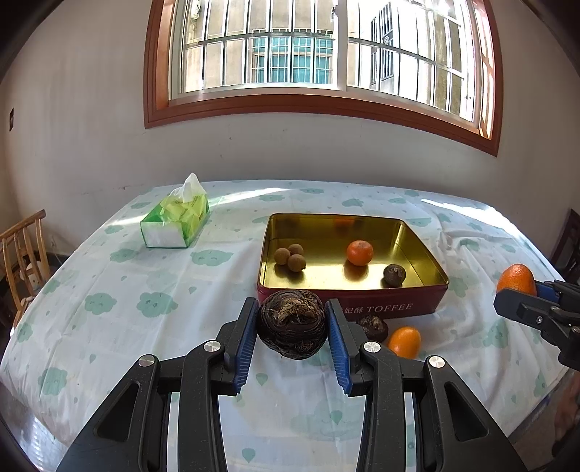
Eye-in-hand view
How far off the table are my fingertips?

Around 4.1 inches.

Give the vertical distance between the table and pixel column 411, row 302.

Around 1.0 inches.

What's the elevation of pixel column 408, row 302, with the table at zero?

Around 1.0 inches.

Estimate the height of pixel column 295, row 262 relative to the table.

Around 0.7 inches.

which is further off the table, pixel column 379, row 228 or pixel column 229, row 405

Pixel column 379, row 228.

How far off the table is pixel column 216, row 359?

Around 5.1 inches.

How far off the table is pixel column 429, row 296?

Around 1.3 inches.

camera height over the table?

Around 8.1 inches.

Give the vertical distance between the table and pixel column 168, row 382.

Around 5.0 inches.

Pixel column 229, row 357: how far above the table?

Around 5.1 inches.

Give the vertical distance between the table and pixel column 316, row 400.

Around 0.0 inches.

